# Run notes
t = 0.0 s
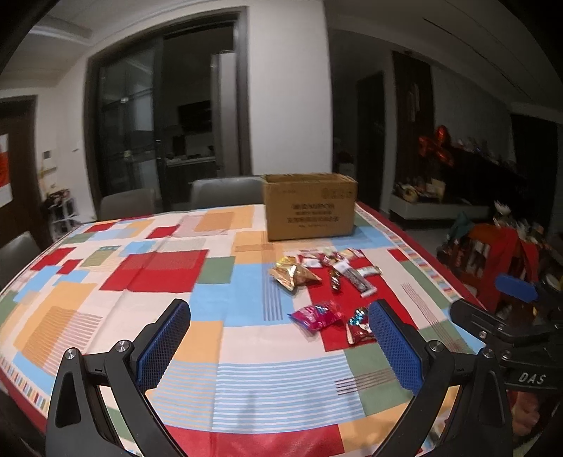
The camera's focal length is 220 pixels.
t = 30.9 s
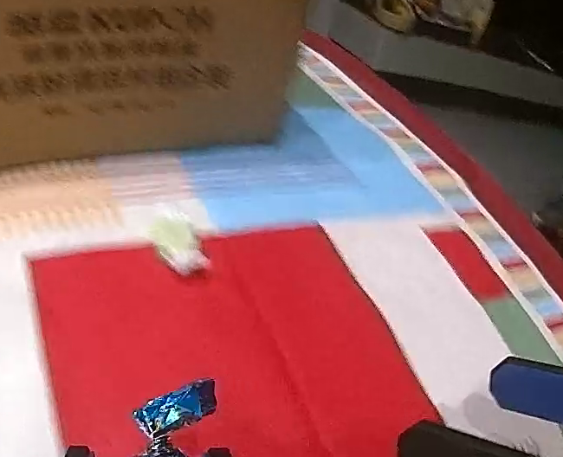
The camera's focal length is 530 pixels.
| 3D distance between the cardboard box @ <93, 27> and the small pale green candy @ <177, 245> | 11.7 centimeters |
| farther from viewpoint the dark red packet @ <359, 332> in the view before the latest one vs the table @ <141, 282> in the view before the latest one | The table |
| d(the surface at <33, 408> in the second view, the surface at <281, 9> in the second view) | 23.7 centimeters |
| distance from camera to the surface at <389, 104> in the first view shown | 213.2 centimeters |
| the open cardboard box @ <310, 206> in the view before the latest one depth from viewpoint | 52.2 centimeters |
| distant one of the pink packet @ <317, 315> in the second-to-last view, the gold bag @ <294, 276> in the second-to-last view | The gold bag |
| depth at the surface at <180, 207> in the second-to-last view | 329.1 centimeters |
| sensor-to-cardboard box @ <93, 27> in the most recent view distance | 23.9 centimeters |
